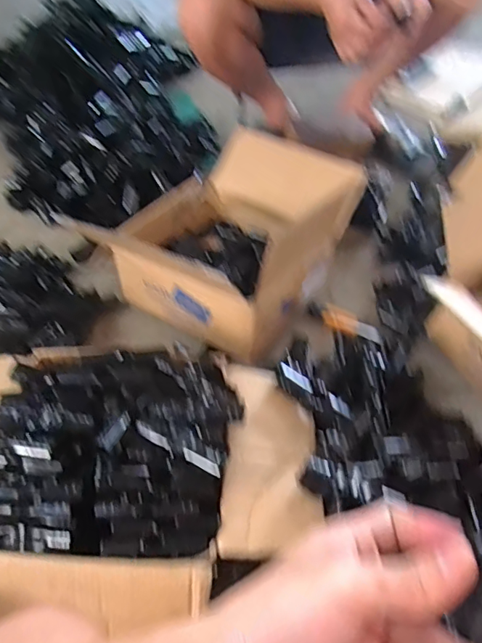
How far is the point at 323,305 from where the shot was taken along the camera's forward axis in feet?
3.285

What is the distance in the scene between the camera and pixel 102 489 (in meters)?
0.617

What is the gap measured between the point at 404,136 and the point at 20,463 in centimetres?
122.8

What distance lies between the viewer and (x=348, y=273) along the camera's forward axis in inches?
42.06

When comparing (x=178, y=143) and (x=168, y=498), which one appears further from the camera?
(x=178, y=143)

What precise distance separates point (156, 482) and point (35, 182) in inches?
33.10

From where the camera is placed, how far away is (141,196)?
1157 mm

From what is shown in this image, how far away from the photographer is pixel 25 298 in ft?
2.939

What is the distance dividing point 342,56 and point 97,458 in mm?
897

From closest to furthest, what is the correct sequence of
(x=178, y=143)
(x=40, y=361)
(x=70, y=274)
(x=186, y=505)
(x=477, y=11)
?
(x=186, y=505)
(x=40, y=361)
(x=70, y=274)
(x=178, y=143)
(x=477, y=11)

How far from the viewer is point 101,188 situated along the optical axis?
1121mm

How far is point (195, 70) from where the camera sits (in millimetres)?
1593

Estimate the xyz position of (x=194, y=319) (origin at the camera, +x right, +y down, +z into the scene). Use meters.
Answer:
(-0.085, -0.003, 0.882)

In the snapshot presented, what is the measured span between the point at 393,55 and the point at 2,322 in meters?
1.117

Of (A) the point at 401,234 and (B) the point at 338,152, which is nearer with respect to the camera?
(A) the point at 401,234

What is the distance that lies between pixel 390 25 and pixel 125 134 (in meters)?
0.613

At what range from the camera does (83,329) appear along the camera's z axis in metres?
0.891

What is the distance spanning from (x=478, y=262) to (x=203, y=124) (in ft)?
2.941

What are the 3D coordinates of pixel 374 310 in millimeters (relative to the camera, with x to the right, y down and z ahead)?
(277, -22, 1007)

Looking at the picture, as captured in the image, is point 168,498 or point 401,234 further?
point 401,234

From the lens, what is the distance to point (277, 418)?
72.7 centimetres

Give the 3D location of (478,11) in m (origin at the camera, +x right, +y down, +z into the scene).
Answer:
(0.843, -1.100, 1.727)

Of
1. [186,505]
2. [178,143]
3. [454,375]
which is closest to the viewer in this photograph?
[186,505]
